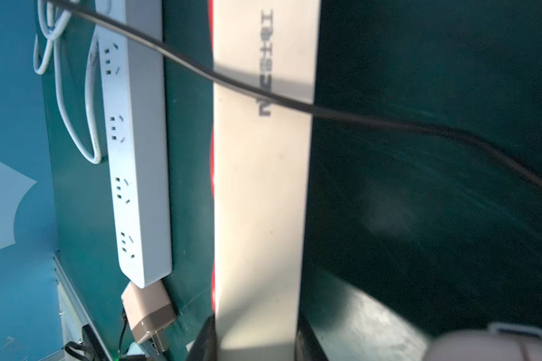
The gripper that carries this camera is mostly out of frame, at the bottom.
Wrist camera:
Verify: TCP axis passes within 2 in of the power strip at [132, 65].
=> No.
What forward advance puts the fingertips level with the power strip at [132, 65]? Roughly is fine. Tell me briefly.
=> Close to 4 in.
